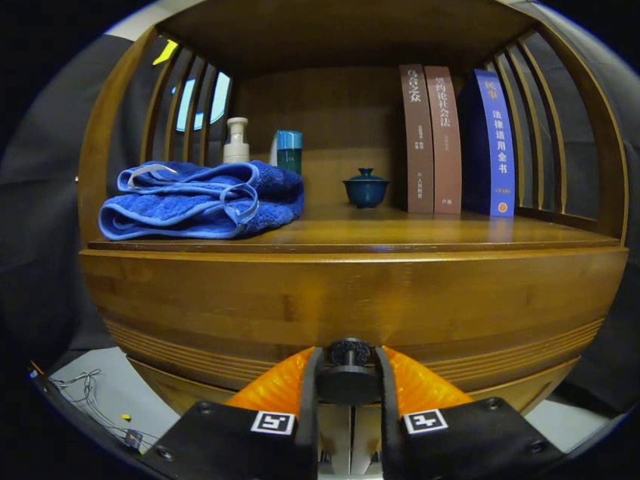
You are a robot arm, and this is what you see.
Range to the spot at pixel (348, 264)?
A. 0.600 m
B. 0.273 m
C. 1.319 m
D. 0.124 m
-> D. 0.124 m
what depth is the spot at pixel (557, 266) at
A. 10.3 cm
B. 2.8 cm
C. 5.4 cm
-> A. 10.3 cm
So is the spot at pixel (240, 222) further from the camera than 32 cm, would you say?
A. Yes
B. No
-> B. No
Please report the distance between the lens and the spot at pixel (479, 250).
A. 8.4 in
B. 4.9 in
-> B. 4.9 in
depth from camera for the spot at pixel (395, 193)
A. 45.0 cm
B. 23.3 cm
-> A. 45.0 cm
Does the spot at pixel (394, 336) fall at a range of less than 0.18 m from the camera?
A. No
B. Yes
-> B. Yes
